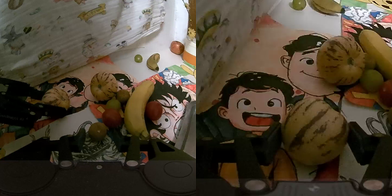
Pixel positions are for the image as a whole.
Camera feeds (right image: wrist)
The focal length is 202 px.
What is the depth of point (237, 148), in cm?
8.6
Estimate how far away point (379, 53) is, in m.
0.24
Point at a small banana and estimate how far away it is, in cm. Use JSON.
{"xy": [324, 2], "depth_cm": 35.2}
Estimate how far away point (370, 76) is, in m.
0.22
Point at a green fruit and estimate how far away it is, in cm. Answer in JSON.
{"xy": [299, 3], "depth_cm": 34.7}
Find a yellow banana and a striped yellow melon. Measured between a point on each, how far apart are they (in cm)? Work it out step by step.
Yellow banana: at (391, 62), depth: about 22.7 cm
Striped yellow melon: at (315, 131), depth: about 12.3 cm
Gap in the image plane: about 10.4 cm
Depth gap = 22.7 - 12.3 = 10.4 cm
Straight-line distance = sqrt(gap in the image plane^2 + depth gap^2) = sqrt(10.4^2 + 10.4^2) = 14.7 cm
